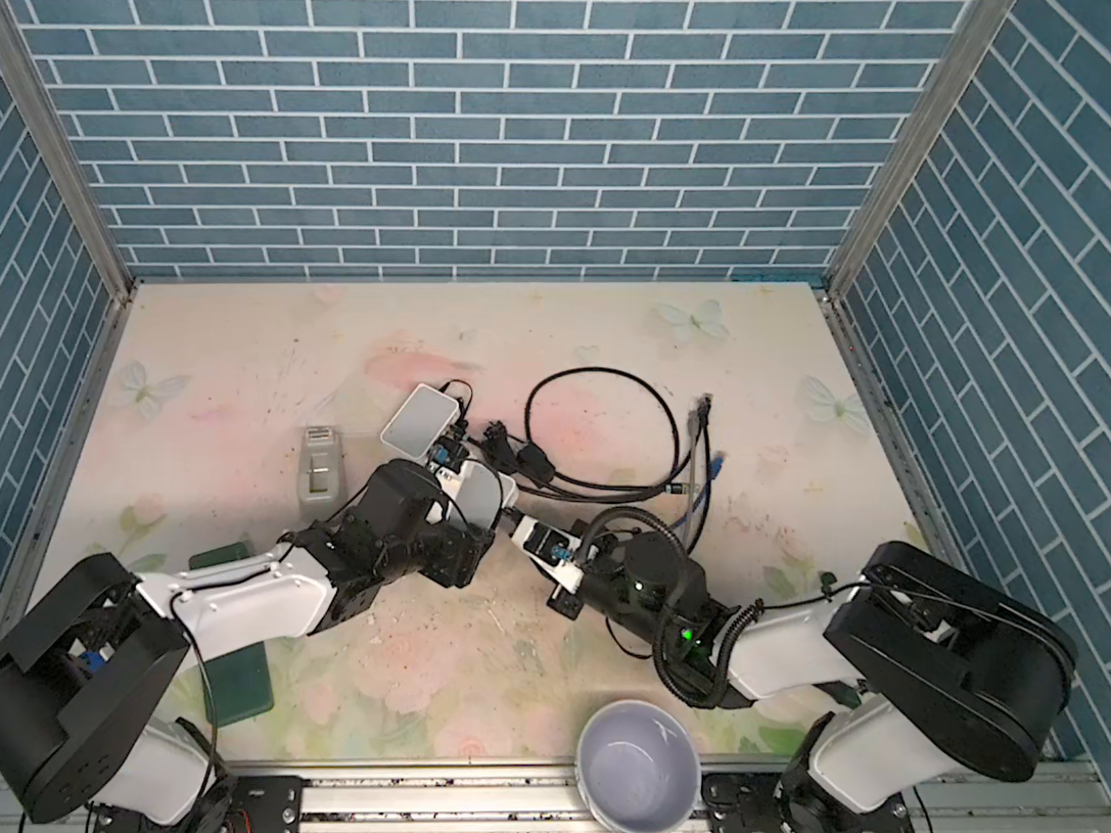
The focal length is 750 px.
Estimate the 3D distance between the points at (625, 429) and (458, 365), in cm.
26.2
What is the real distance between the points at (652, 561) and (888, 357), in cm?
69.9
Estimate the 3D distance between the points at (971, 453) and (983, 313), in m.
0.181
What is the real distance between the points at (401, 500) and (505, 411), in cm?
42.0
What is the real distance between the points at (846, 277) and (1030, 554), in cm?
52.1
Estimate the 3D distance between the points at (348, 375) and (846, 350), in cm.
78.9
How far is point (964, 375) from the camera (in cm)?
97.8
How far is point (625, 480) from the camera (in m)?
1.004
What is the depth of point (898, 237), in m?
1.131
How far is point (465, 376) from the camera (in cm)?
110.7
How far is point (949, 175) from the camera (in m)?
1.017
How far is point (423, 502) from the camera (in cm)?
69.4
